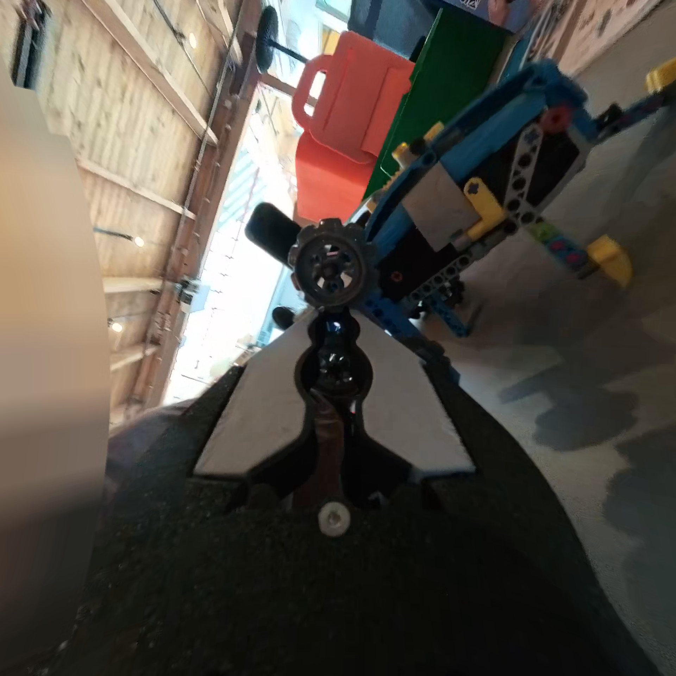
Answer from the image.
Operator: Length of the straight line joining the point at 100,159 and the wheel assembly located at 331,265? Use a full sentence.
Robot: A straight line from the point at 100,159 to the wheel assembly located at 331,265 would be 433.9cm long.
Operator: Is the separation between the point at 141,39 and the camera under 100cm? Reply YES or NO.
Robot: NO
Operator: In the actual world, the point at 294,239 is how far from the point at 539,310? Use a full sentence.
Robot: A string stretched from the point at 294,239 to the point at 539,310 would measure 23.7cm.
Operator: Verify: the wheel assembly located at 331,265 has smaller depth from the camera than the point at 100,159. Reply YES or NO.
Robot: YES
